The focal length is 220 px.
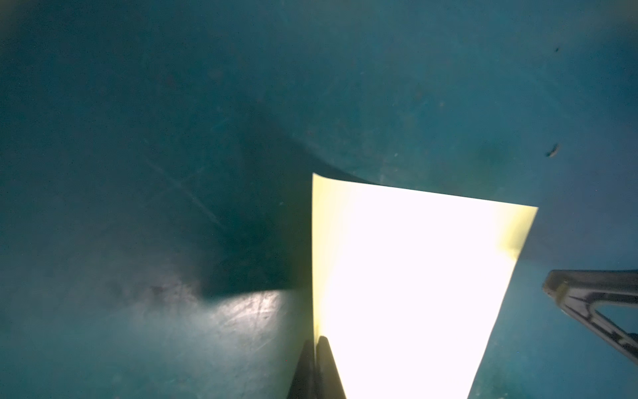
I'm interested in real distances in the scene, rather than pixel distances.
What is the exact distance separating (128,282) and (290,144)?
0.297ft

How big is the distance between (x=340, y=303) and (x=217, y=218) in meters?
0.079

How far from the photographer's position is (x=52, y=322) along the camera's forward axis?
0.301ft

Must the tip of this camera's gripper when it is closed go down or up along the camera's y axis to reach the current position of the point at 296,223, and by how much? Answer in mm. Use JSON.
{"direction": "up", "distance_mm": 45}

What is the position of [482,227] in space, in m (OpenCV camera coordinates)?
(0.111, 0.011, 0.147)

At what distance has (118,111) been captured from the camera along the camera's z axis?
83 mm

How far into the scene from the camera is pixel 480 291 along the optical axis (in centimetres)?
16.2

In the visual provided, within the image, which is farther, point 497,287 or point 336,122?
point 497,287

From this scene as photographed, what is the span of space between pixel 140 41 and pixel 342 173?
3.59 inches

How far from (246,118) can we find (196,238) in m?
0.055

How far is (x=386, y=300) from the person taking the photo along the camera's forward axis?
0.133 metres

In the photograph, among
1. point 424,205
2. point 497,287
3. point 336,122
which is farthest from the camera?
point 497,287

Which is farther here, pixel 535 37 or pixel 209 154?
pixel 535 37

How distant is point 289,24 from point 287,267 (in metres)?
0.103

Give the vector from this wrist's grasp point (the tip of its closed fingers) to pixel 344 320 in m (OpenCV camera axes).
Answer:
(0.018, 0.009, 0.035)

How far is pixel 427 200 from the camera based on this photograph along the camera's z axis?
12.8cm

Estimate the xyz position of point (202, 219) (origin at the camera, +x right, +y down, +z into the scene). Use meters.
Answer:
(-0.051, 0.004, 0.100)

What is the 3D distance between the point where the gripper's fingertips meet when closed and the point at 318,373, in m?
0.023

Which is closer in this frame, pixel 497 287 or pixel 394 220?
pixel 394 220

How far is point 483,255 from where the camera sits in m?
0.153

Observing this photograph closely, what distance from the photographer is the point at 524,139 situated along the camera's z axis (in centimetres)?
14.1

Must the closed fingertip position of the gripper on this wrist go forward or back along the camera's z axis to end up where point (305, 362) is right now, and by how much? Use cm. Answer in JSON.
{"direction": "back", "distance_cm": 1.8}

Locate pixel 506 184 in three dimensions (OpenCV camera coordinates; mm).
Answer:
(126, -16, 145)

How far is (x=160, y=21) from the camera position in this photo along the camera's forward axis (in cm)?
8.0

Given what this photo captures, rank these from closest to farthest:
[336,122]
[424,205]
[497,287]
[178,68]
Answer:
[178,68] < [336,122] < [424,205] < [497,287]

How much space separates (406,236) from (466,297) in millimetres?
77

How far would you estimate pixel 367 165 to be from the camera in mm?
114
